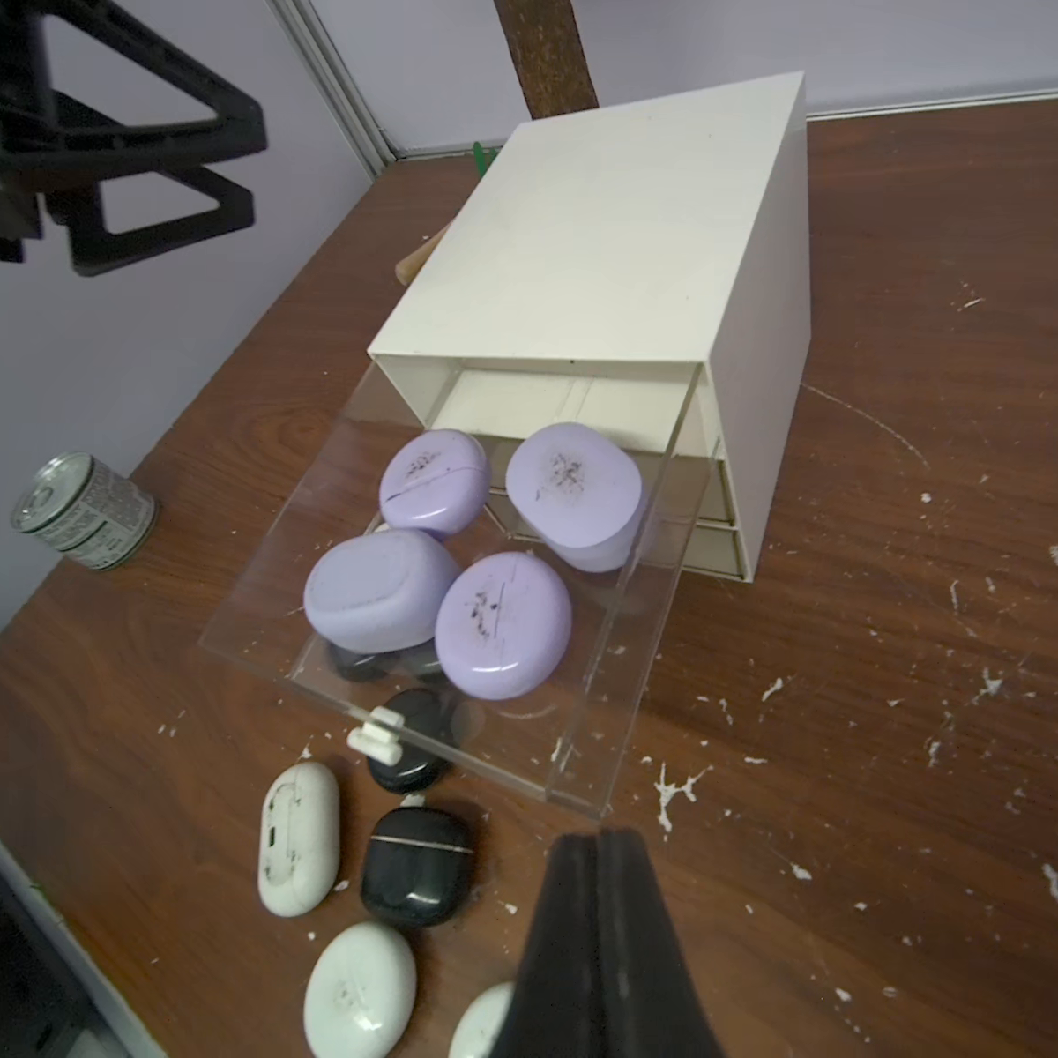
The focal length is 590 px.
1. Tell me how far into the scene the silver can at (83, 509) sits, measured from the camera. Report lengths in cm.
Roughly 48 cm.
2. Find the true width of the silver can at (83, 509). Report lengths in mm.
Probably around 101 mm.
